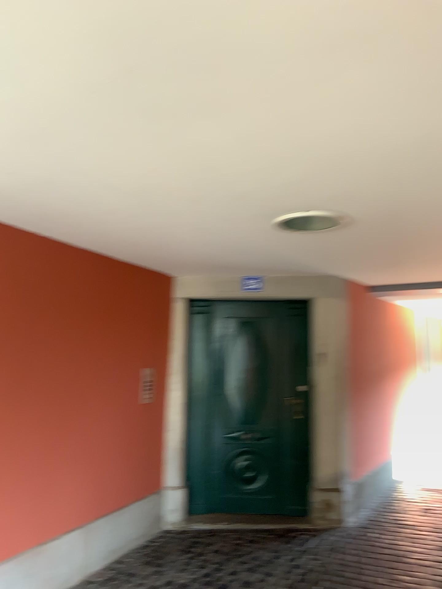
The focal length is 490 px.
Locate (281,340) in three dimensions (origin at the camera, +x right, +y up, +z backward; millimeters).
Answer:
(524, -425, -4387)

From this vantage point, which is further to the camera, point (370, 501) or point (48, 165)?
point (370, 501)

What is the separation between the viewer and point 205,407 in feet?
14.2

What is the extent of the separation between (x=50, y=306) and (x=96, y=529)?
1.51 meters

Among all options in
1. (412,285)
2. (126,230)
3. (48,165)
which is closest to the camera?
(48,165)

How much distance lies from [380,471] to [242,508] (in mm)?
1443

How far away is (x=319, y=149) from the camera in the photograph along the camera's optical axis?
170 cm

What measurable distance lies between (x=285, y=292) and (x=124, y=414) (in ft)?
5.68

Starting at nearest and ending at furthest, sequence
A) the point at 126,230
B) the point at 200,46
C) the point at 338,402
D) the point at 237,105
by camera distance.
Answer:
the point at 200,46 → the point at 237,105 → the point at 126,230 → the point at 338,402

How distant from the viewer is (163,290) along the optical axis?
4113 mm

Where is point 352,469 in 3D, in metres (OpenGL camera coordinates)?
(1.13, -1.53, -4.27)

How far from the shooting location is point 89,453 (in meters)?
3.23

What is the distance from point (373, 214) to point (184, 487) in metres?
2.82

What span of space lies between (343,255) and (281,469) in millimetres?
1994

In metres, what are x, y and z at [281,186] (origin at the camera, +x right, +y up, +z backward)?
(0.25, 0.45, -2.06)

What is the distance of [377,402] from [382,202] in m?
3.07

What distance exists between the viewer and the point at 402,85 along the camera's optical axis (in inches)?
51.4

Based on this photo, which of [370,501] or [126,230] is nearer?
[126,230]

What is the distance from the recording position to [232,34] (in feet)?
3.62

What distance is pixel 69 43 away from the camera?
1.14 metres

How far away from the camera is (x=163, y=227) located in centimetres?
271

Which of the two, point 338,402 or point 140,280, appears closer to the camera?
point 140,280

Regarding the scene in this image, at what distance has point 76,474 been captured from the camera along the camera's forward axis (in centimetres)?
310
